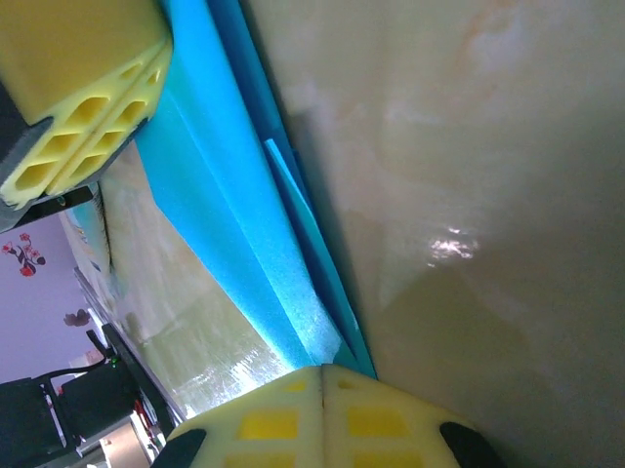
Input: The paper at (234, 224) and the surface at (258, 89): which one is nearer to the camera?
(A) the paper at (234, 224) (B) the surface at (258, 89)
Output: (B)
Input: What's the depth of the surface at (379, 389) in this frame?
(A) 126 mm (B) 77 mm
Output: (B)
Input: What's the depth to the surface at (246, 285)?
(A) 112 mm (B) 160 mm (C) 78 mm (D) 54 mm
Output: (A)
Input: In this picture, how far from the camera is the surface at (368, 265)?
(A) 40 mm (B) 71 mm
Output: (B)
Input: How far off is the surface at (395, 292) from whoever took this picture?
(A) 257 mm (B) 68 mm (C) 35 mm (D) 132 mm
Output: (B)
